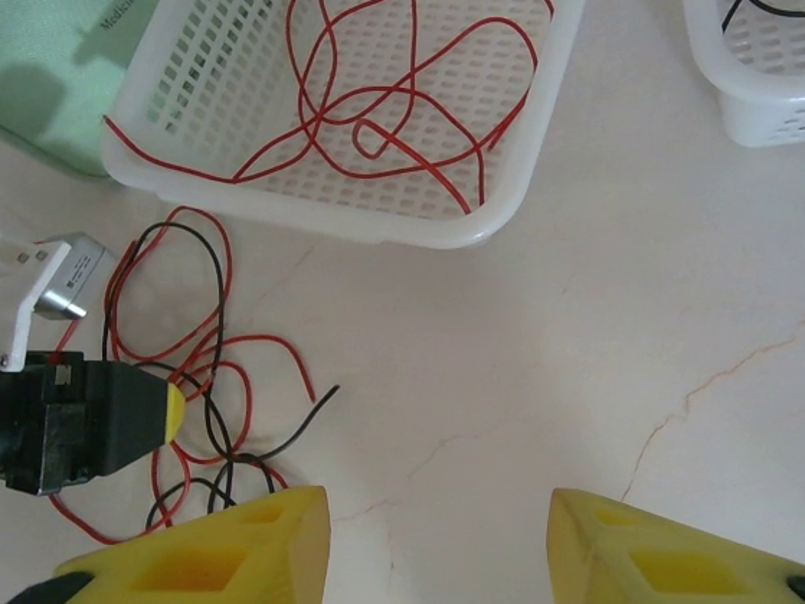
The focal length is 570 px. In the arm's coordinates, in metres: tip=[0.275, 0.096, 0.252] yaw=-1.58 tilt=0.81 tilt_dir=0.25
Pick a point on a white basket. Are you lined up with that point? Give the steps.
White basket: pixel (210, 88)
Going straight down, the gripper lands at: (545, 502)
Error right in the picture ≈ -0.208 m
Error up in the picture ≈ 0.267 m
Picture right, in the arm's axes = (cos(yaw), sin(yaw)) = (cos(-1.58), sin(-1.58)) = (-0.009, -1.000)
Picture up, in the arm's axes = (-sin(yaw), cos(yaw)) = (1.000, -0.009)
Move = error right · picture right + error up · picture up = -0.208 · (-0.009, -1.000) + 0.267 · (1.000, -0.009) = (0.269, 0.206) m
Goal = tip + move = (0.275, 0.096) + (0.269, 0.206) = (0.544, 0.302) m
Length of the move = √(0.269² + 0.206²) = 0.339 m
Lined up (within 0.02 m)? 0.339 ≥ 0.02, so no
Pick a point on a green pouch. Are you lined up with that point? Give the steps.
Green pouch: pixel (56, 30)
Going straight down, the gripper lands at: (545, 502)
Error right in the picture ≈ -0.294 m
Error up in the picture ≈ 0.290 m
Picture right, in the arm's axes = (cos(yaw), sin(yaw)) = (cos(-1.58), sin(-1.58)) = (-0.009, -1.000)
Picture up, in the arm's axes = (-sin(yaw), cos(yaw)) = (1.000, -0.009)
Move = error right · picture right + error up · picture up = -0.294 · (-0.009, -1.000) + 0.290 · (1.000, -0.009) = (0.293, 0.291) m
Goal = tip + move = (0.275, 0.096) + (0.293, 0.291) = (0.568, 0.387) m
Length of the move = √(0.293² + 0.291²) = 0.413 m
Lined up (within 0.02 m)? 0.413 ≥ 0.02, so no
